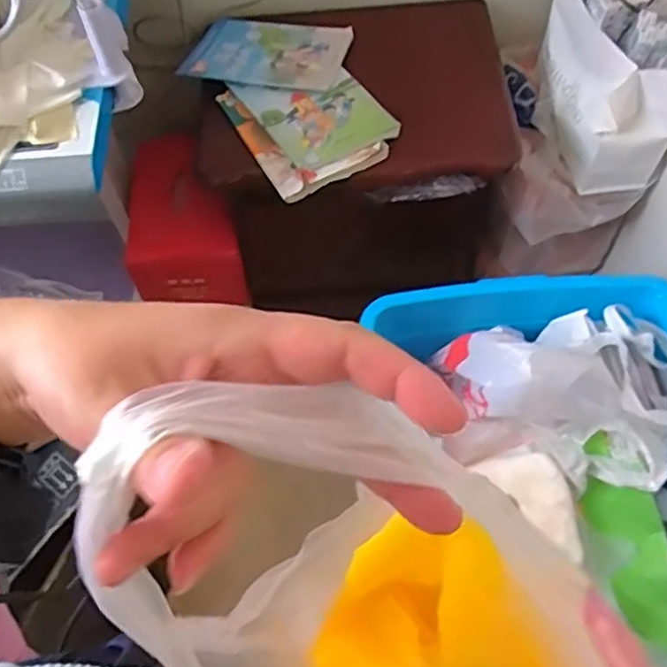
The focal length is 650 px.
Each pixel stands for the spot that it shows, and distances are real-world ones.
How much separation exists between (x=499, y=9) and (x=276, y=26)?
1.377 ft

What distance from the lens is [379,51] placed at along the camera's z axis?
1.090 meters

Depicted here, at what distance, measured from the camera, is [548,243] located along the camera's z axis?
1.260 meters

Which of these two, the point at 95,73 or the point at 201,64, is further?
the point at 201,64

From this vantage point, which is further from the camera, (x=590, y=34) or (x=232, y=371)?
(x=590, y=34)

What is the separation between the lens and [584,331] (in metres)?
1.031

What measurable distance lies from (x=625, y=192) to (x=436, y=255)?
15.48 inches

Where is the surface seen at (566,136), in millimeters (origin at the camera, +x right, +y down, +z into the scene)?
(402, -341, 1130)

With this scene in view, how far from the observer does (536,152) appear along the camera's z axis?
1175 millimetres

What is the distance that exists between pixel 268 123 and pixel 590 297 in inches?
22.96

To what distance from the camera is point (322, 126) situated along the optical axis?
1009 millimetres

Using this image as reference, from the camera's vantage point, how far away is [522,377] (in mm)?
801

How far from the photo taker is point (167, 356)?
19.4 cm

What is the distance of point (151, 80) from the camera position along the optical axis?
4.085ft

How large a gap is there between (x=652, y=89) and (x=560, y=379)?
0.495 metres

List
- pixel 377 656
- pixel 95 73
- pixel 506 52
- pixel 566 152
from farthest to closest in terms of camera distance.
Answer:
pixel 506 52
pixel 566 152
pixel 95 73
pixel 377 656

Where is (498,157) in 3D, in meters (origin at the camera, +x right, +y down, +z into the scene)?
(0.252, -0.271, 0.995)

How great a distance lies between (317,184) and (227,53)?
33.0 cm

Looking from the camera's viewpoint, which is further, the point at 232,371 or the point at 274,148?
the point at 274,148

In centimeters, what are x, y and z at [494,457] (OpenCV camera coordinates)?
(24.6, 18.9, 100.7)

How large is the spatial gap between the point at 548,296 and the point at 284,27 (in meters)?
0.652

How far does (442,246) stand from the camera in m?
1.374

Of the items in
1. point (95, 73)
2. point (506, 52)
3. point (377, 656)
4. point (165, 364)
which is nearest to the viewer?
point (165, 364)
